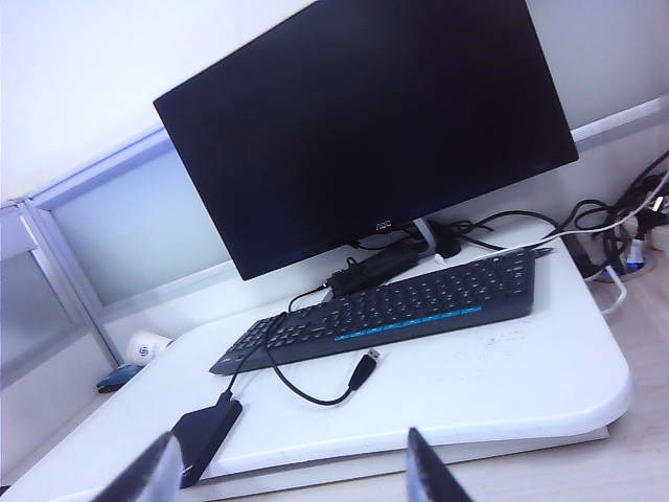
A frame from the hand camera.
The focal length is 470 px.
Question: depth from camera for pixel [543, 39]
Answer: 676 millimeters

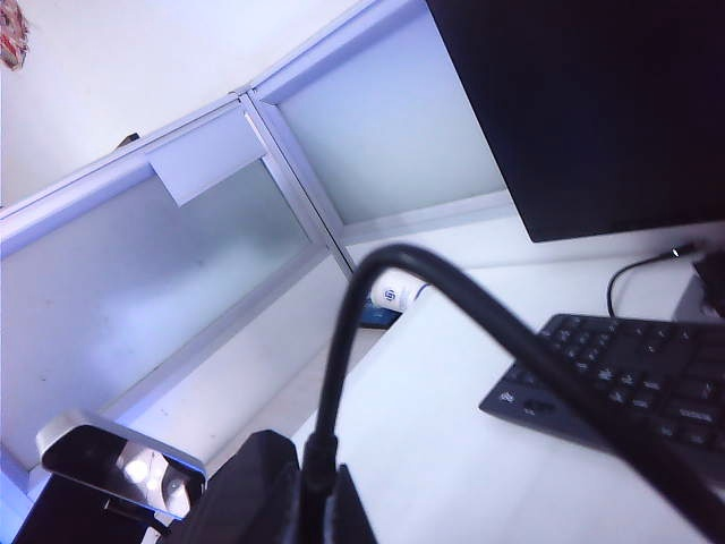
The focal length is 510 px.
Question: depth from camera for pixel [314, 56]
Answer: 724 millimeters

